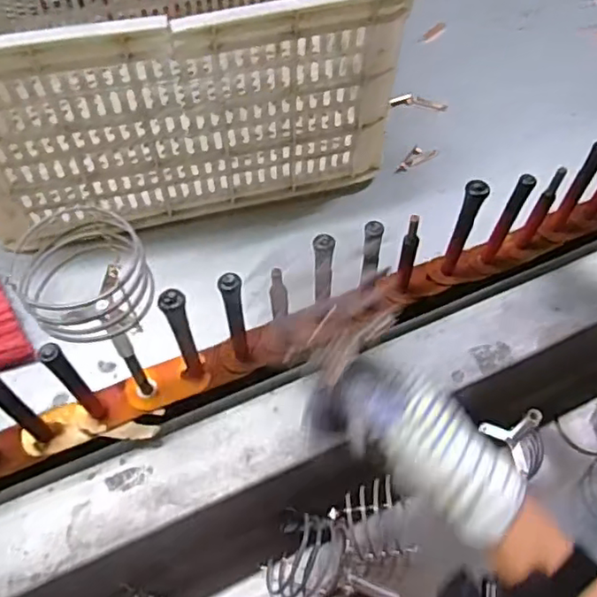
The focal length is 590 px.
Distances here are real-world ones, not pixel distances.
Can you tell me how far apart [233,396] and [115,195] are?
27.9 centimetres

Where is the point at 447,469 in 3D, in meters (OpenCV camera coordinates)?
(0.098, 0.111, 0.392)

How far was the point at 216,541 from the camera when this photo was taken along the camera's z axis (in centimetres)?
70.1

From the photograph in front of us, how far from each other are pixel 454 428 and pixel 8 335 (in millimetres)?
473

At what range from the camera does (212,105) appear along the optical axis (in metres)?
0.625

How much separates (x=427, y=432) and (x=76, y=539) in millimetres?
362

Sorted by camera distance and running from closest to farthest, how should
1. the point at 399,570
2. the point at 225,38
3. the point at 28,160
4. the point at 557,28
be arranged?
the point at 225,38 → the point at 28,160 → the point at 399,570 → the point at 557,28

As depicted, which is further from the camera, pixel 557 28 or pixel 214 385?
pixel 557 28

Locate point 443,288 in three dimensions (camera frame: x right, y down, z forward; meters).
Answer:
(0.169, -0.012, 0.688)

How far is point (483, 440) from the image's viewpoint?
1.338ft

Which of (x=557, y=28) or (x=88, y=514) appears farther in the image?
(x=557, y=28)

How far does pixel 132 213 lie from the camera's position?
28.54 inches

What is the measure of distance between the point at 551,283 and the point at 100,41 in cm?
56.2

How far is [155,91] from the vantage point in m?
0.599

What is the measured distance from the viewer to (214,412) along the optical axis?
62.9 centimetres

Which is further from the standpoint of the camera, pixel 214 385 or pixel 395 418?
pixel 214 385

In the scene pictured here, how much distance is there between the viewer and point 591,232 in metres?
0.720

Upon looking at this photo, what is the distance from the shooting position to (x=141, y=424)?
599mm

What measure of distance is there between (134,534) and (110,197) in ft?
1.223

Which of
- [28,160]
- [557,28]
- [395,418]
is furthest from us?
[557,28]

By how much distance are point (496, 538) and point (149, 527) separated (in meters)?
0.328

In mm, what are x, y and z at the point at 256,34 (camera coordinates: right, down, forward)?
(-41, -255, 558)

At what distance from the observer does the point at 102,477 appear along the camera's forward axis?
1.951 feet
